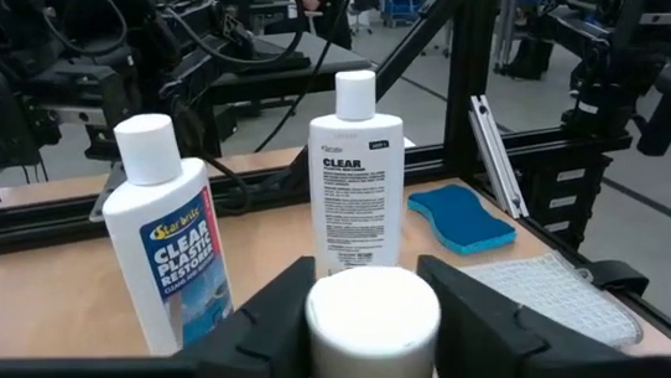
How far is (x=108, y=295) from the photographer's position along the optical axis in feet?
1.12

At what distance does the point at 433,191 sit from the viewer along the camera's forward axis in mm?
463

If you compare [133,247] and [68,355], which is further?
[68,355]

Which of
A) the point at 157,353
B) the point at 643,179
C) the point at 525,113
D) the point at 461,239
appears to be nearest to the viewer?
the point at 157,353

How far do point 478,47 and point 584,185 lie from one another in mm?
278

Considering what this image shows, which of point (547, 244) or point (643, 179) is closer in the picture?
point (547, 244)

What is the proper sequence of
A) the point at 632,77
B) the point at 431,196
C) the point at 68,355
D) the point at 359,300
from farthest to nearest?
the point at 632,77 → the point at 431,196 → the point at 68,355 → the point at 359,300

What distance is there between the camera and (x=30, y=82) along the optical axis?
23.3 centimetres

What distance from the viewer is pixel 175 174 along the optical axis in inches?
7.88

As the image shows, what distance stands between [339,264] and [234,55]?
1.338 feet

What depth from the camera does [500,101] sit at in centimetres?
321.1

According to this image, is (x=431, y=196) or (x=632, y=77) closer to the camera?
(x=431, y=196)

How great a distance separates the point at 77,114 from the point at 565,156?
1.853ft

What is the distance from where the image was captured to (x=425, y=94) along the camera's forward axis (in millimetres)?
3491

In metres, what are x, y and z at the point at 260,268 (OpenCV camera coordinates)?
(-0.070, 0.074, 0.371)

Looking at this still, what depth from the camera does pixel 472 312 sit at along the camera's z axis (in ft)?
0.24

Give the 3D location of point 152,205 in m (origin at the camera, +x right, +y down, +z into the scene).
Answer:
(-0.087, 0.008, 0.189)

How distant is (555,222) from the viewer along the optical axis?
591mm

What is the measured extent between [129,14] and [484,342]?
37.6 centimetres

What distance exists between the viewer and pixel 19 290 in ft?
1.14

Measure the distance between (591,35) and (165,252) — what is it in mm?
611

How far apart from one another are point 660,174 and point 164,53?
8.633ft

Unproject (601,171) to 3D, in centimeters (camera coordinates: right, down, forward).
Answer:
(37.7, -2.4, 57.6)
